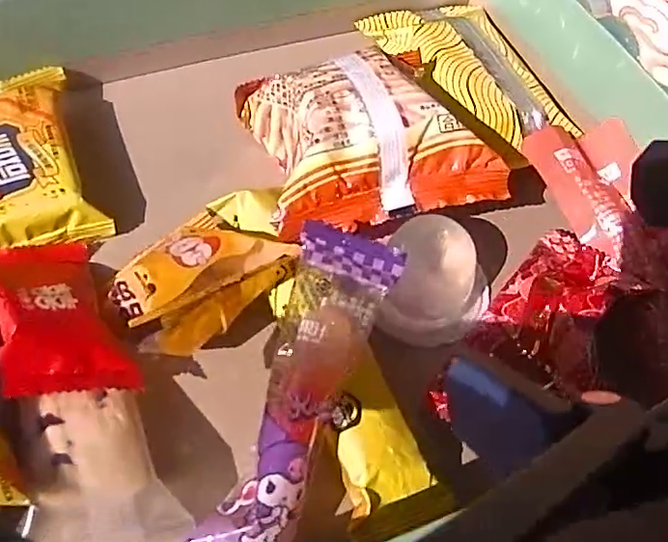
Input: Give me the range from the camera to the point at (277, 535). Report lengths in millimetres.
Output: 186 millimetres
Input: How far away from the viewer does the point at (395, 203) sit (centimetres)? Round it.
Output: 24 centimetres
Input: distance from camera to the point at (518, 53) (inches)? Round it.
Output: 13 inches
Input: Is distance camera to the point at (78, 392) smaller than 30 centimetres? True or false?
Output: true
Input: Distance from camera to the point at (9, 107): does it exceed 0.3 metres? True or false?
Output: false
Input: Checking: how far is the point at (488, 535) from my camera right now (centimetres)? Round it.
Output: 7 centimetres
